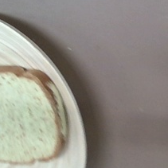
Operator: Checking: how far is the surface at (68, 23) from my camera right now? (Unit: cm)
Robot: About 34.3 cm.
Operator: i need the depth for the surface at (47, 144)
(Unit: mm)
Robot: 338 mm from the camera.
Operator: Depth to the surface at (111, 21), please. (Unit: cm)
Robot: 32.9 cm.
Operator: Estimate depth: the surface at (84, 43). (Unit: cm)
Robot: 34.4 cm.
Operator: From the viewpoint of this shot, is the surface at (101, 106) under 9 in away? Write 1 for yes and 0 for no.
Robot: 0
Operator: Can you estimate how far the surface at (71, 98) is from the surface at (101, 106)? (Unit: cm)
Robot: It's about 5.1 cm.
